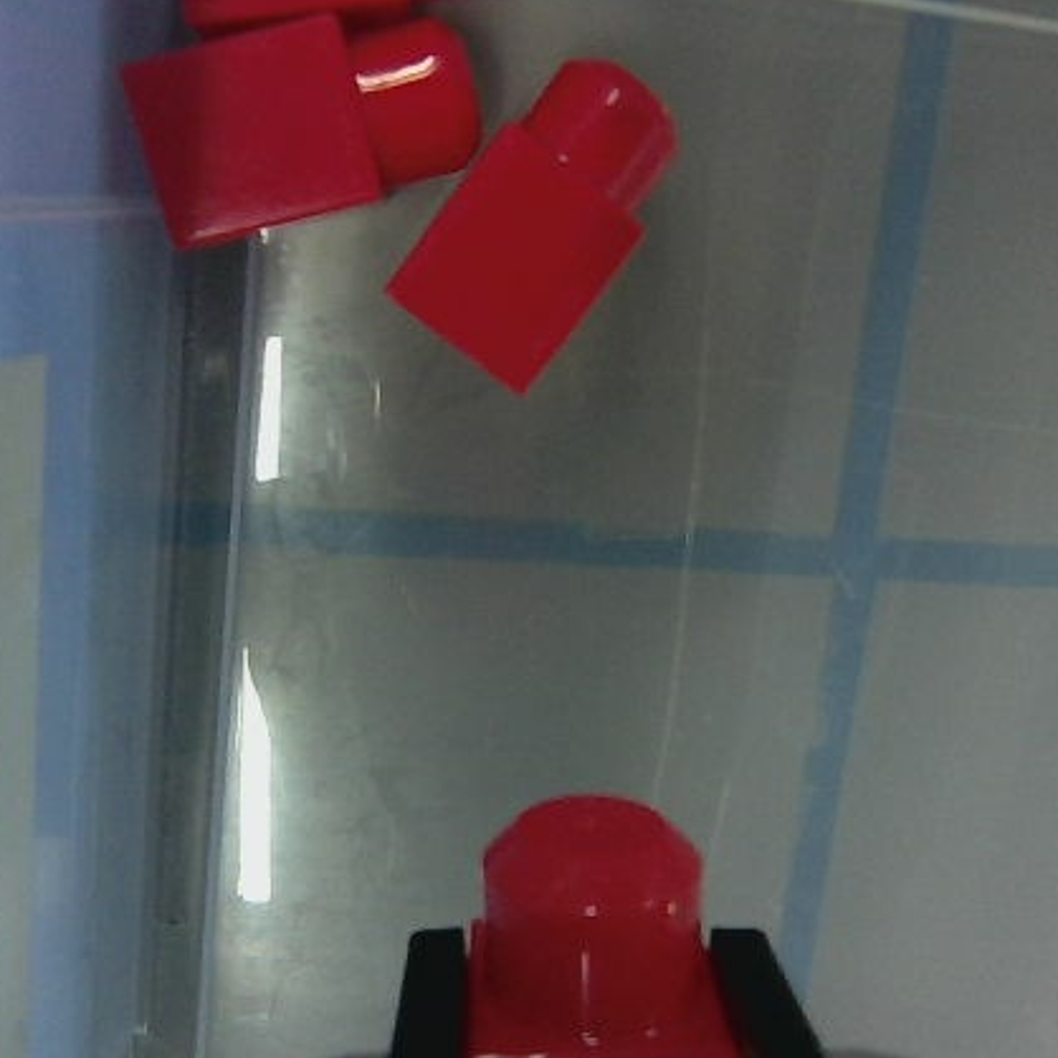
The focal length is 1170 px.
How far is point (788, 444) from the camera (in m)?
0.258
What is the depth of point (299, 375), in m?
0.245
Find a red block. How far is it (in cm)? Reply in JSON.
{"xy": [525, 246], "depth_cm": 20.6}
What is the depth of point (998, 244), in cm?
24.9
